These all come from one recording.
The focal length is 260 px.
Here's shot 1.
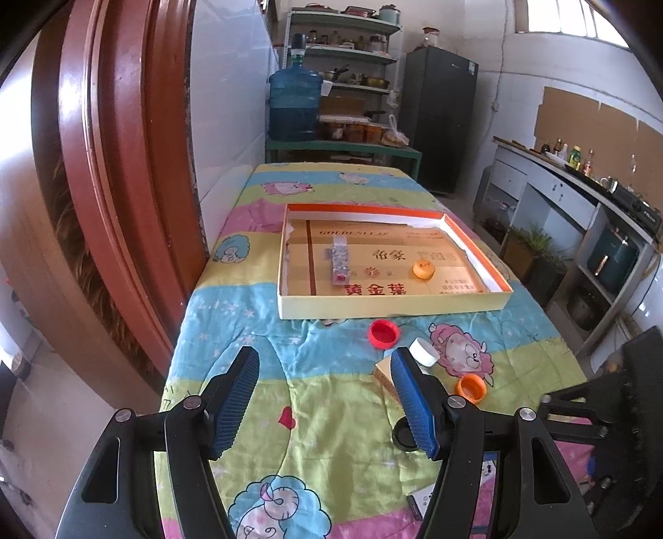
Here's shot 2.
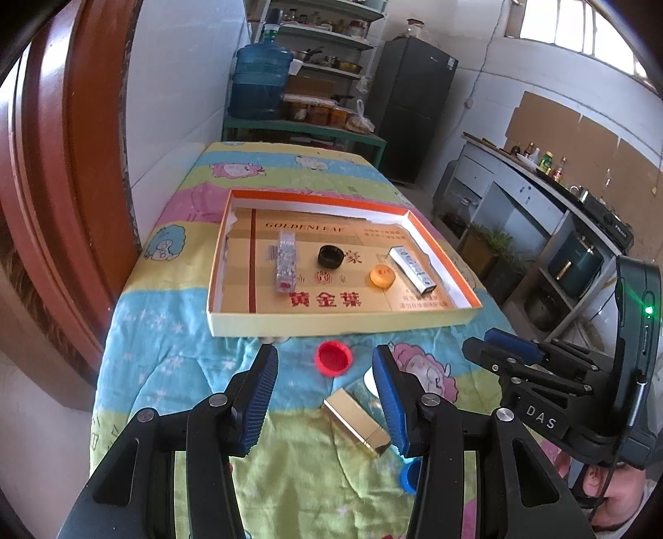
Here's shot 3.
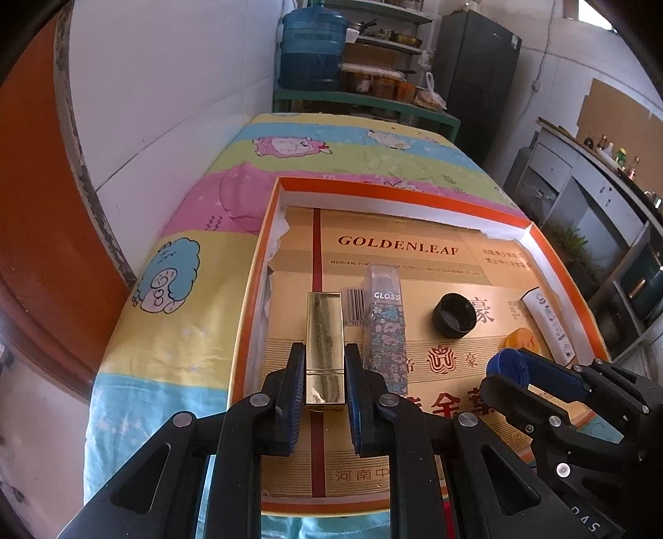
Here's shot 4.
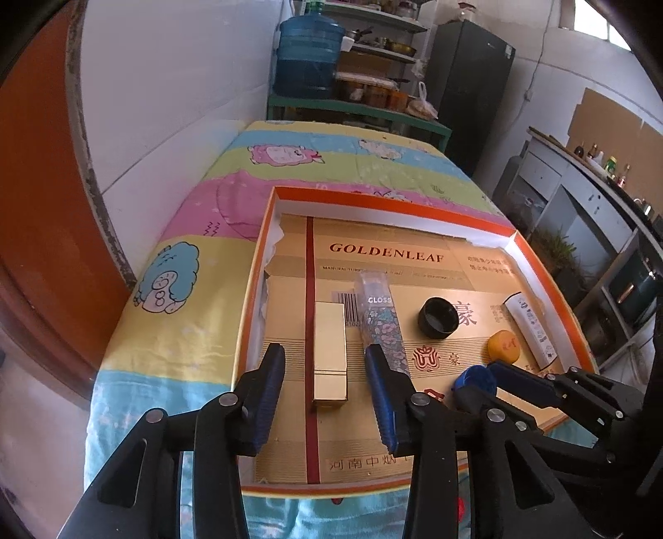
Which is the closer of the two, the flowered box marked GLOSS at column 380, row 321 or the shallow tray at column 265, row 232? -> flowered box marked GLOSS
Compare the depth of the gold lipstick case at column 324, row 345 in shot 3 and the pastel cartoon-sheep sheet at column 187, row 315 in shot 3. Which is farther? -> pastel cartoon-sheep sheet
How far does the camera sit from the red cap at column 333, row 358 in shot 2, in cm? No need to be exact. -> 22
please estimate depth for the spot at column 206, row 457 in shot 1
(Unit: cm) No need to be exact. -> 6
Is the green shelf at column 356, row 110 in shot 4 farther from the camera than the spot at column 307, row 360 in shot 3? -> Yes.
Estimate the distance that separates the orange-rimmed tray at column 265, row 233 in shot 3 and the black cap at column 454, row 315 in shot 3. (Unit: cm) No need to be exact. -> 14
